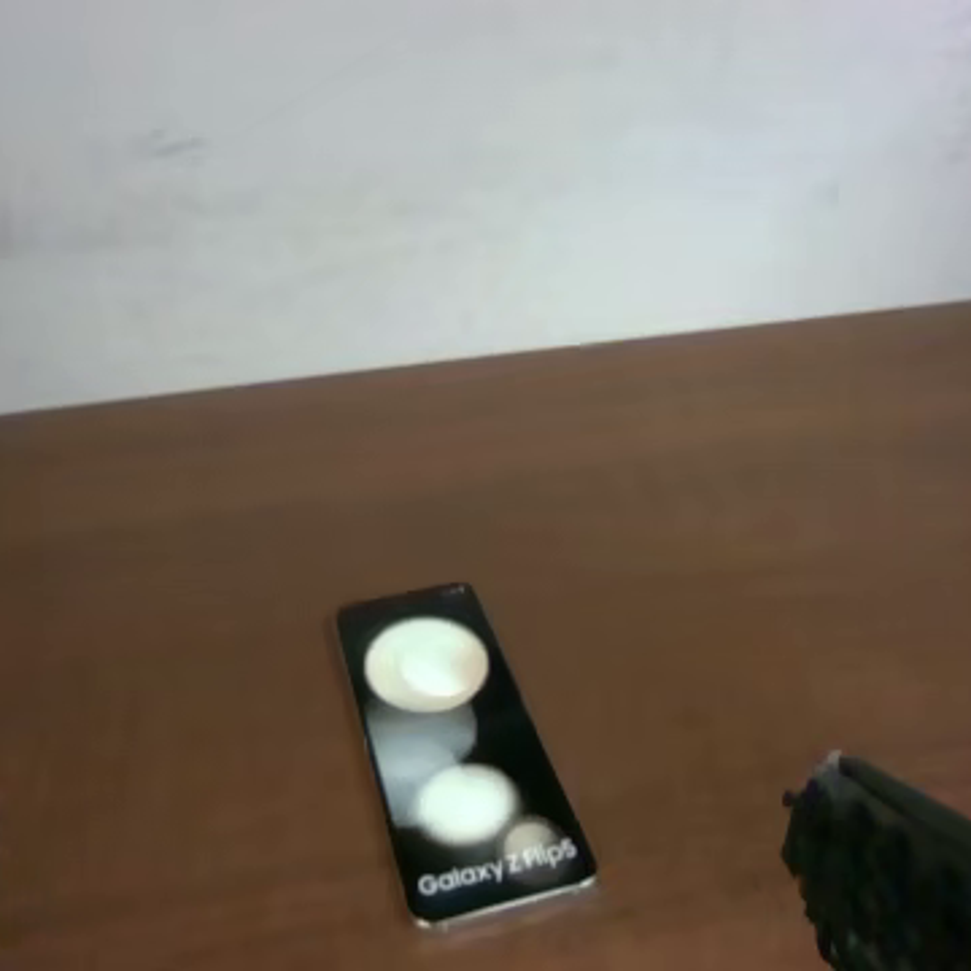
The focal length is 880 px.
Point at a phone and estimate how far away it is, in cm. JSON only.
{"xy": [489, 837], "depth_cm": 32.7}
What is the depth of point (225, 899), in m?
0.32
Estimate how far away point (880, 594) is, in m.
0.43
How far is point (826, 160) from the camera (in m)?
0.60
